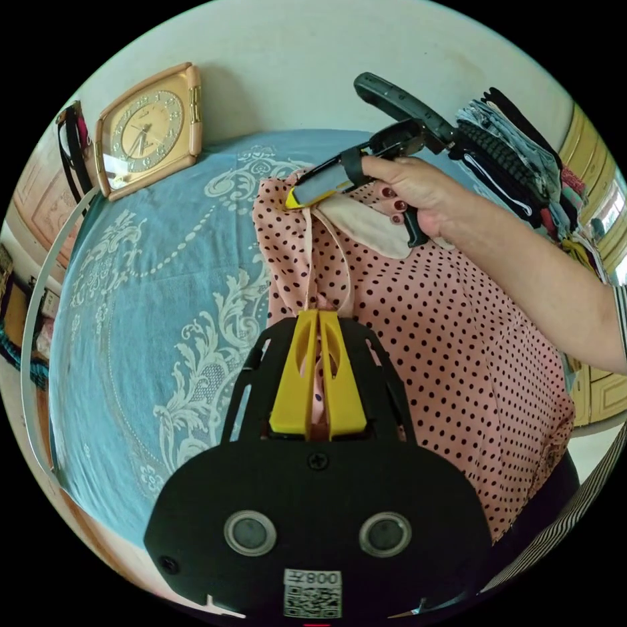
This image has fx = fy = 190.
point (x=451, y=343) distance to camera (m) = 0.235
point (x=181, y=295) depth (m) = 0.258
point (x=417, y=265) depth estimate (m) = 0.284
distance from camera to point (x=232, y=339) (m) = 0.235
